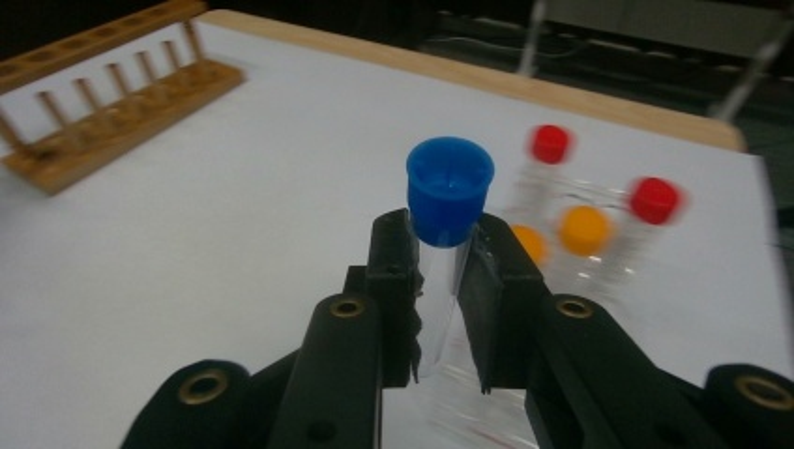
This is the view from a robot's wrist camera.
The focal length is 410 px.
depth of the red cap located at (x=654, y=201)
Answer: 168 mm
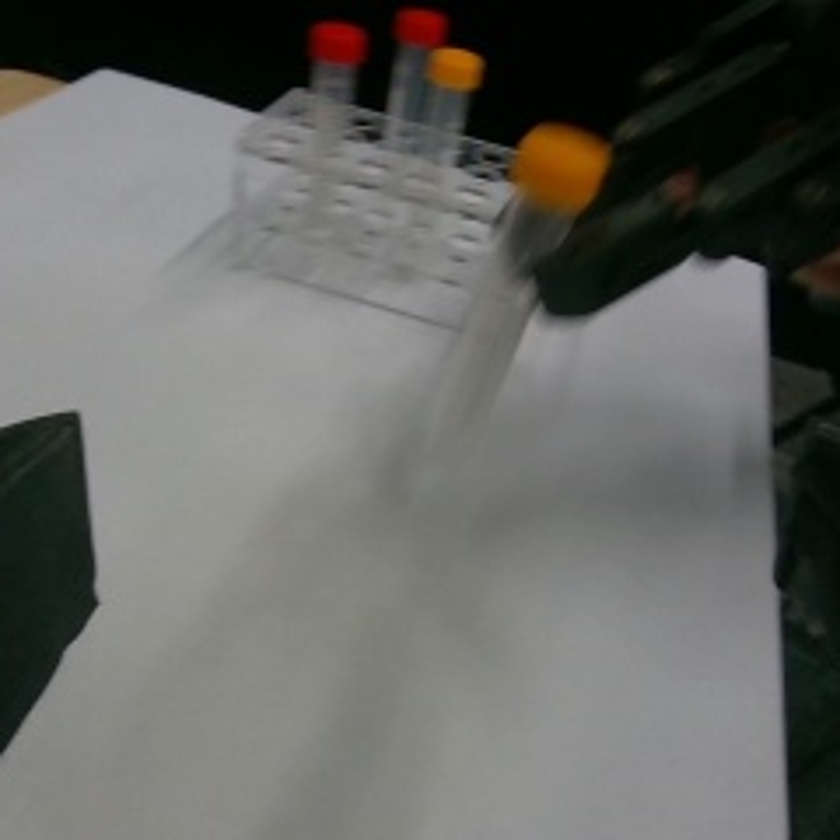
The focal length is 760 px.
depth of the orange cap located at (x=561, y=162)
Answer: 180 mm
